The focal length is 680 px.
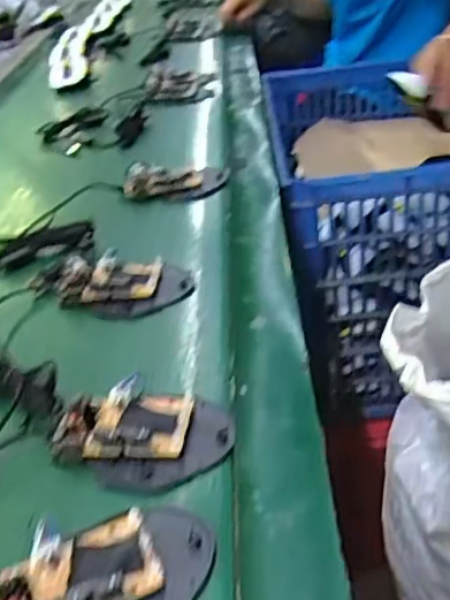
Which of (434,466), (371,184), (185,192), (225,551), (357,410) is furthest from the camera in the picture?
(357,410)

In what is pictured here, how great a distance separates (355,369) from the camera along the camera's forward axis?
3.175 ft

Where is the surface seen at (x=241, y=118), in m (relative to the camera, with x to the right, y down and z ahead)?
(0.021, -0.235, 0.863)

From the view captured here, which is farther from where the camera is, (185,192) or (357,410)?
(357,410)

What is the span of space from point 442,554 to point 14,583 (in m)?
0.309

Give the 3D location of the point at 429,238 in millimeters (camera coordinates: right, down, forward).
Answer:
(265, -79, 855)

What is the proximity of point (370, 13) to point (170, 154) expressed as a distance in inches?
20.45

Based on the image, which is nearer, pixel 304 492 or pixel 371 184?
pixel 304 492

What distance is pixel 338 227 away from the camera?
2.913 ft

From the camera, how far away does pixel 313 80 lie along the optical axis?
1.155 metres

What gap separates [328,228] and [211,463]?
54.2cm

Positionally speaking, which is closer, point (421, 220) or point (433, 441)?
point (433, 441)

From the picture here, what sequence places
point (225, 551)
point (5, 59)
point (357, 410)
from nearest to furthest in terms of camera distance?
point (225, 551), point (357, 410), point (5, 59)

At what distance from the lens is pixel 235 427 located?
411 mm

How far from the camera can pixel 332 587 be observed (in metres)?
0.315

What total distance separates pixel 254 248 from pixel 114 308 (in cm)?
12.8

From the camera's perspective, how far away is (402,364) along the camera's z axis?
0.463 m

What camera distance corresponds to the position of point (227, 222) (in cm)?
62.4

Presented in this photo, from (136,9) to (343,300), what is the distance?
3.668 ft

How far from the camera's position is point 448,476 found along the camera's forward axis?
0.487 m

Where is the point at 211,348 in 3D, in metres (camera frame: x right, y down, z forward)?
(-0.009, 0.033, 0.474)

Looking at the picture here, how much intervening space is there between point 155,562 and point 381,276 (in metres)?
0.602

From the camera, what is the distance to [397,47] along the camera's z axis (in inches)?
48.67
